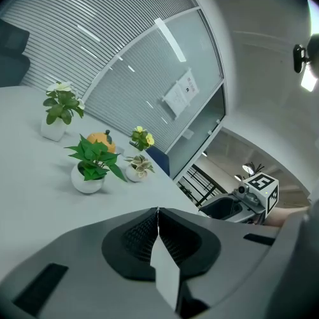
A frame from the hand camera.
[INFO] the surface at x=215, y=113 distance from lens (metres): 2.0
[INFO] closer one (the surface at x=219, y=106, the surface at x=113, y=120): surface at x=113, y=120
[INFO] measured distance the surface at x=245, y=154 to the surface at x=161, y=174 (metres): 3.6
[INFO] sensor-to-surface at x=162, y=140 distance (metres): 1.2
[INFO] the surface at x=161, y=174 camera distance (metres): 0.6
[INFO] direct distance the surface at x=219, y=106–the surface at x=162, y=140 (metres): 1.7
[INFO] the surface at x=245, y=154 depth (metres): 2.6
